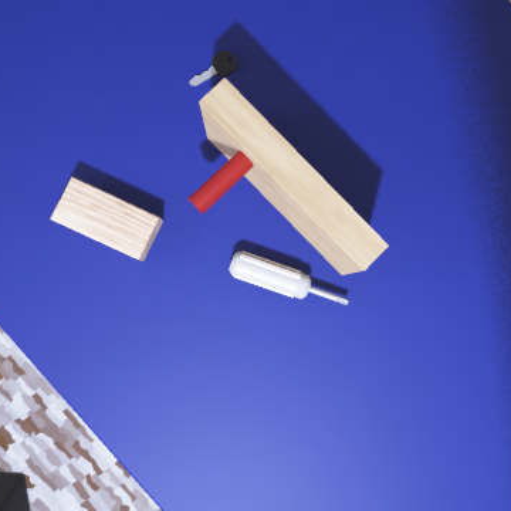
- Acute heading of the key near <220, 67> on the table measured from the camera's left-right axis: 33 deg
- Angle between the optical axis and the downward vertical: 4 deg
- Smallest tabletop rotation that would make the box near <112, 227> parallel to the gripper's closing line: 22 deg
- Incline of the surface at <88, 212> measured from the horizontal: 0 deg
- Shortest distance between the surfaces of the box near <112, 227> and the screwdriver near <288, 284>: 64 mm
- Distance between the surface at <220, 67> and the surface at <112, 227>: 160 mm
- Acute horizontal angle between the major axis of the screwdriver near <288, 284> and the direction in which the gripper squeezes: 17 deg
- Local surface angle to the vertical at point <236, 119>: 90 deg
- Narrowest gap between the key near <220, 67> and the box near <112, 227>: 112 mm
